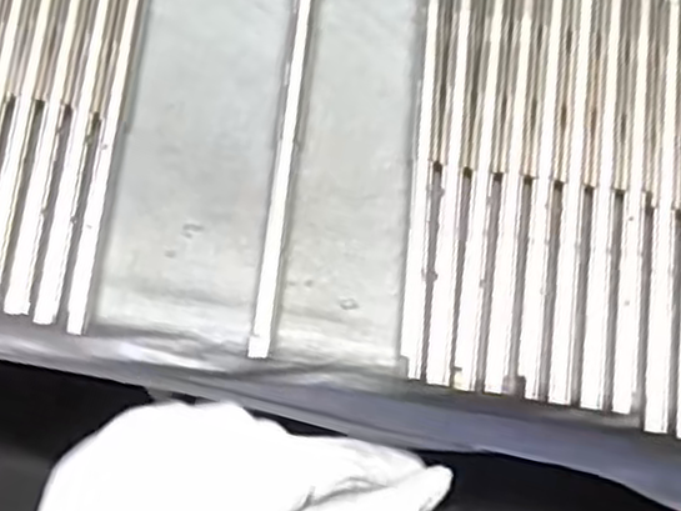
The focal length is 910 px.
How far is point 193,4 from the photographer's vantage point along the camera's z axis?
0.321m

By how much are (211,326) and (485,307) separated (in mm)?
89

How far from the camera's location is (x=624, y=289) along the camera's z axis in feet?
0.980

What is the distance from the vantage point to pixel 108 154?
1.000 ft

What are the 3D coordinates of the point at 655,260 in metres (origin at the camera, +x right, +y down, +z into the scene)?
(0.102, 0.001, 0.303)

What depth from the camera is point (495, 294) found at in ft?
0.981

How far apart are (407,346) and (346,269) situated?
3.3cm

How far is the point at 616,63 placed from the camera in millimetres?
315

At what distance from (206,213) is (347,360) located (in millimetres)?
69

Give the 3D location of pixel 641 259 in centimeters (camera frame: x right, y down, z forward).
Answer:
(9.7, 0.1, 30.3)

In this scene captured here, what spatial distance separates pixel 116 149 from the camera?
0.306m

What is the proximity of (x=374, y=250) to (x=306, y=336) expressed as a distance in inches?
1.44

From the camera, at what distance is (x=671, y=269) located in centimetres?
30.2

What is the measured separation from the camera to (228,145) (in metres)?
0.313

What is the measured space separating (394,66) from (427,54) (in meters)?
0.013

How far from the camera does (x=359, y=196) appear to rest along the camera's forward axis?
12.21 inches

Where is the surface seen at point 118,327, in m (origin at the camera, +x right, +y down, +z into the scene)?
(-0.074, 0.024, 0.298)

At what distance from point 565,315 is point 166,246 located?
13.3 cm
